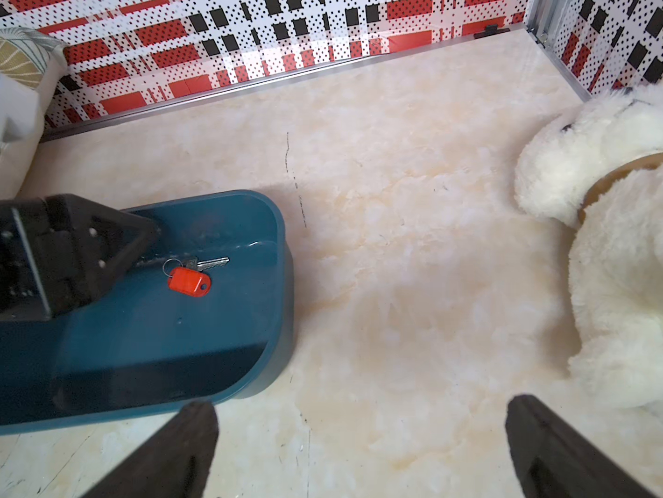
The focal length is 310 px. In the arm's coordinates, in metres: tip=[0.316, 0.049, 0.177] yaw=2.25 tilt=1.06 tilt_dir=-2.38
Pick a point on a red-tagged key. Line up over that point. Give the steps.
Red-tagged key: pixel (192, 282)
Spot straight below the gripper: (389, 451)
Offset right in the image: about -0.187 m
Offset up in the image: about 0.129 m
Image right, in the arm's axes = (cos(yaw), sin(yaw)) = (cos(2.25), sin(2.25)) = (-0.628, 0.778)
Image up, in the arm's axes = (-sin(yaw), cos(yaw)) = (-0.778, -0.628)
Move = offset right * image right + offset up * image up = -0.187 * (-0.628, 0.778) + 0.129 * (-0.778, -0.628) = (0.017, -0.226) m
Goal = tip + move = (0.316, 0.049) + (0.017, -0.226) = (0.333, -0.177) m
Distance to move = sqrt(0.017^2 + (-0.226)^2) = 0.227 m
Lined up before moving (within 0.02 m)? 0.227 >= 0.02, so no
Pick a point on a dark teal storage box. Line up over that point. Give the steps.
Dark teal storage box: pixel (154, 349)
Spot straight below the gripper: (389, 451)
Offset right in the image: about -0.213 m
Offset up in the image: about 0.073 m
Image right, in the arm's axes = (cos(yaw), sin(yaw)) = (cos(2.25), sin(2.25)) = (-0.628, 0.778)
Image up, in the arm's axes = (-sin(yaw), cos(yaw)) = (-0.778, -0.628)
Move = offset right * image right + offset up * image up = -0.213 * (-0.628, 0.778) + 0.073 * (-0.778, -0.628) = (0.077, -0.212) m
Goal = tip + move = (0.316, 0.049) + (0.077, -0.212) = (0.393, -0.163) m
Distance to move = sqrt(0.077^2 + (-0.212)^2) = 0.226 m
Lined up before moving (within 0.02 m)? 0.226 >= 0.02, so no
